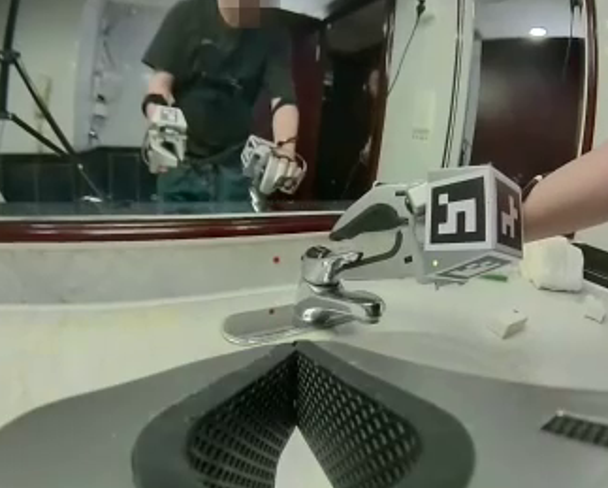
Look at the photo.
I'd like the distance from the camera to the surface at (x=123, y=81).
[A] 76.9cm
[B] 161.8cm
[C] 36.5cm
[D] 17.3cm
B
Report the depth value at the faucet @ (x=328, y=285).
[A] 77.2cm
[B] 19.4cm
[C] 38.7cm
C
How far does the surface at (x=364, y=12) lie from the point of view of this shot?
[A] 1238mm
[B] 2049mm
A
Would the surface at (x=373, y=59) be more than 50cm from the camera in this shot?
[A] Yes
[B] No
A
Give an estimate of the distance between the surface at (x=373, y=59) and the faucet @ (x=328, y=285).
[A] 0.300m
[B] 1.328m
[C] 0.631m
B
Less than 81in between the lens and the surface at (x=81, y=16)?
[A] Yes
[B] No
A
